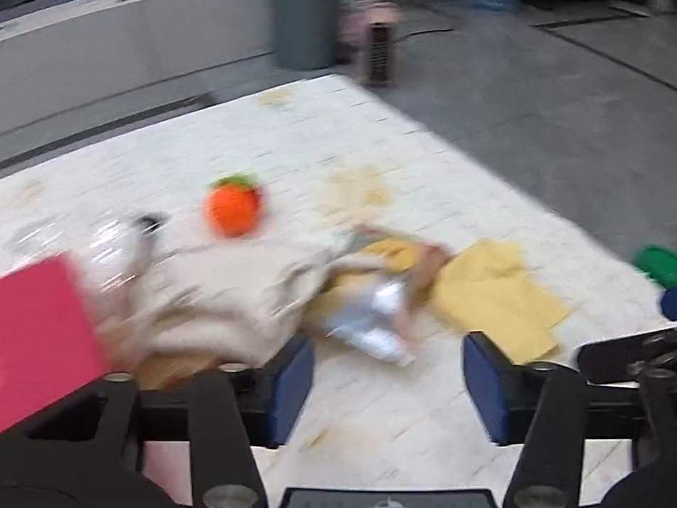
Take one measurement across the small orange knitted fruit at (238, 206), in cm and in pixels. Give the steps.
True size ≈ 4.6 cm
Edges: (204, 206), (261, 206)
Size in pixels = 261 - 204 = 57 px
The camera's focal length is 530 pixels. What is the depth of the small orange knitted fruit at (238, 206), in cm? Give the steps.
Distance = focal length · true size / size in pixels = 530 · 4.6 / 57 = 42.8 cm
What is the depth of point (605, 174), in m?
1.312
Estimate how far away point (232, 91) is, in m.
1.534
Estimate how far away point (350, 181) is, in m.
0.469
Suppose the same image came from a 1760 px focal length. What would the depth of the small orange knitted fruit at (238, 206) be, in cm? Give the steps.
Distance = focal length · true size / size in pixels = 1760 · 4.6 / 57 = 142.0 cm
